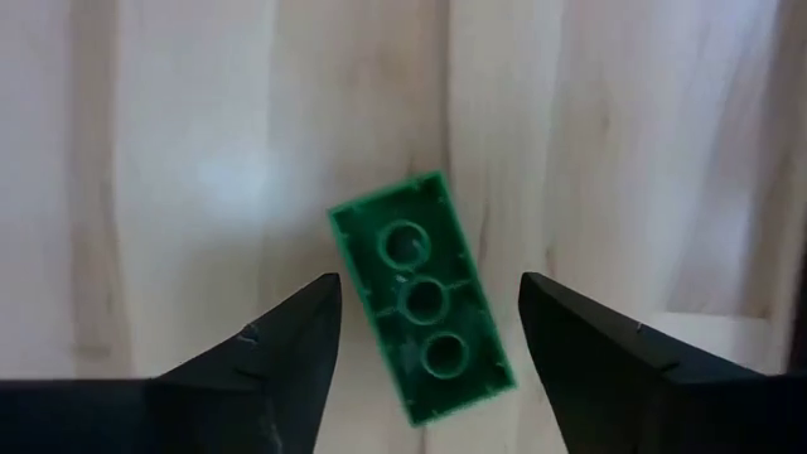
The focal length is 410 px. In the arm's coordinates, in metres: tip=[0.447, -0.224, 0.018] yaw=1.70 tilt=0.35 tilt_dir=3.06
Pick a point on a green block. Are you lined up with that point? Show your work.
Green block: pixel (396, 227)
Where the gripper would land: (439, 290)
Gap right in the image ≈ -0.012 m
Gap up in the image ≈ 0.017 m
Image right, in the arm's axes = (cos(yaw), sin(yaw)) = (cos(1.70), sin(1.70)) = (-0.129, 0.992)
Image up, in the arm's axes = (-sin(yaw), cos(yaw)) = (-0.992, -0.129)
Move = gap right · image right + gap up · image up = -0.012 · (-0.129, 0.992) + 0.017 · (-0.992, -0.129) = (-0.015, -0.014) m
Target = tip + move = (0.447, -0.224) + (-0.015, -0.014) = (0.432, -0.238) m
Distance to move = √((-0.015)² + (-0.014)²) = 0.021 m
Lined up (within 0.02 m)? 0.021 ≥ 0.02, so no
